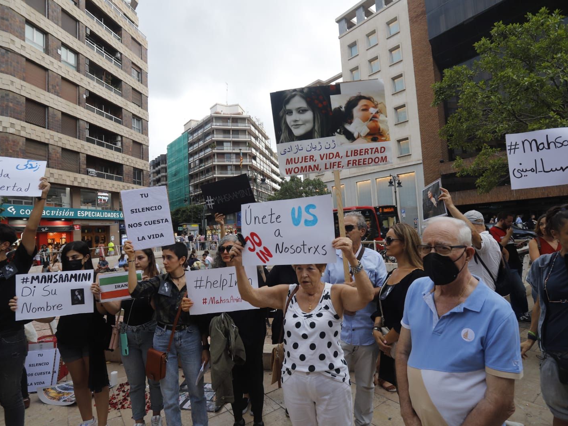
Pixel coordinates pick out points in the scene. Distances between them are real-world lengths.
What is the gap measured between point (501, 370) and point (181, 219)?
62.6 meters

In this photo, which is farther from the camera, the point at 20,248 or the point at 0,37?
the point at 0,37

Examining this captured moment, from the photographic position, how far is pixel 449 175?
25.7 metres

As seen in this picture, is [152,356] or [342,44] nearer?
[152,356]

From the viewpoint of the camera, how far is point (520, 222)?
1733 cm

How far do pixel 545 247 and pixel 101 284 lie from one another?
5568mm

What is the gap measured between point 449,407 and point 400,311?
3.44ft

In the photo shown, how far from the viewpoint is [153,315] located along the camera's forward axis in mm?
3378

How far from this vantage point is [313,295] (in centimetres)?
234

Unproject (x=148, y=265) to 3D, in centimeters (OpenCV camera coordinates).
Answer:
(-155, 60, 354)

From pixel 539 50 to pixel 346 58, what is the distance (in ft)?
89.4

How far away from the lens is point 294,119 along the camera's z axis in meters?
2.96

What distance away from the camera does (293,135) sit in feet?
9.68

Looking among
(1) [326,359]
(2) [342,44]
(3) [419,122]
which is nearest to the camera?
(1) [326,359]

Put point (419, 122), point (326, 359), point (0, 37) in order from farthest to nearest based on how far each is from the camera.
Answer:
1. point (419, 122)
2. point (0, 37)
3. point (326, 359)

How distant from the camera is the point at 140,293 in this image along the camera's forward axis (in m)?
3.03

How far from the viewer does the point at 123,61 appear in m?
31.1

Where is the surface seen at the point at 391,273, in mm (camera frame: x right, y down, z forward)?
(1068, 598, 2954)

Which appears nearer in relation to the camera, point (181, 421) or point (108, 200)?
point (181, 421)

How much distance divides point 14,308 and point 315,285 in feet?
9.25

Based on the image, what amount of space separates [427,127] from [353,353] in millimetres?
28032

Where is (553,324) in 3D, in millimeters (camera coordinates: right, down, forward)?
(1945, 802, 2084)

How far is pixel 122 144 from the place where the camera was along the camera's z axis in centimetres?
3043
